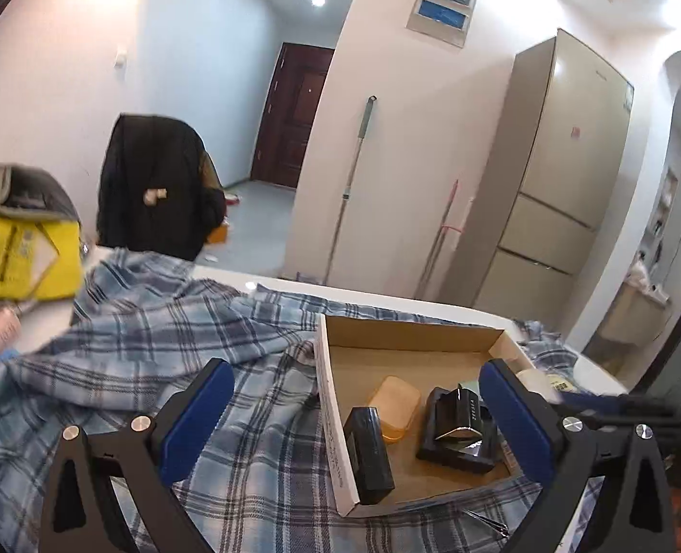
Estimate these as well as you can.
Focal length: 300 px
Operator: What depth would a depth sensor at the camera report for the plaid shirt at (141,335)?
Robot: 224 mm
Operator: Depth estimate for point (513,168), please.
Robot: 1068 mm
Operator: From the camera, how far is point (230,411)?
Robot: 206 mm
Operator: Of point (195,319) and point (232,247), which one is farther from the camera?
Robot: point (232,247)
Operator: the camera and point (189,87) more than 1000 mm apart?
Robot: yes
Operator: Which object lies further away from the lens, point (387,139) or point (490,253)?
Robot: point (387,139)
